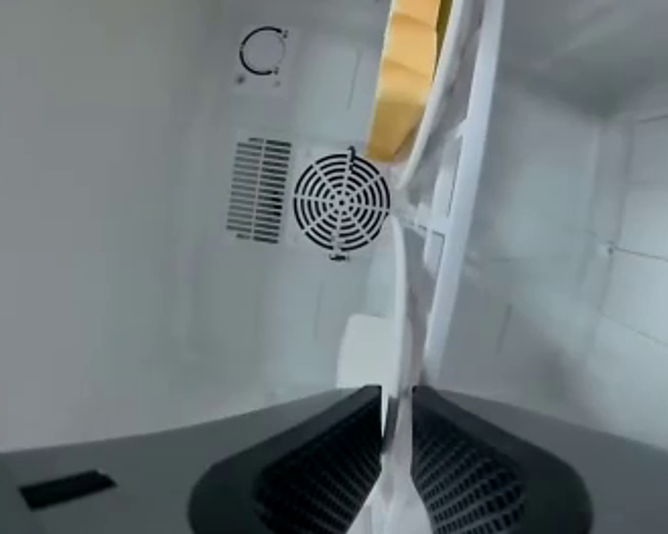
Prompt: Which lies at the greater depth: pixel (610,80) or pixel (545,21)?
1. pixel (545,21)
2. pixel (610,80)
Response: 2.

Prompt: Need depth of pixel (202,149) from the camera.
1. 0.882 metres
2. 0.245 metres
3. 0.465 metres
4. 0.129 metres
Response: 2.

Prompt: whats closer to the camera pixel (230,368) or pixel (338,151)
1. pixel (230,368)
2. pixel (338,151)
Response: 2.

Prompt: What is the distance between pixel (230,368) and pixel (338,151), measured point to point?
1. 0.701 metres
2. 1.248 metres
3. 0.221 metres
4. 0.393 metres
Response: 3.

Prompt: What's the as-the-crow-flies distance from pixel (545,21) to pixel (240,78)?
1. 0.116 metres
2. 0.540 metres
3. 0.251 metres
4. 1.165 metres
Response: 3.

Prompt: Please verify whether the lens is less than 0.1 metres from pixel (240,78).
1. Yes
2. No
Response: 2.

Prompt: What's the z-distance of pixel (309,126) from the camera?
1. 0.243 metres
2. 0.152 metres
Response: 1.

Prompt: What's the length of the vector from pixel (610,80) to pixel (202,149)?
1. 0.761 metres
2. 1.567 metres
3. 0.370 metres
Response: 3.

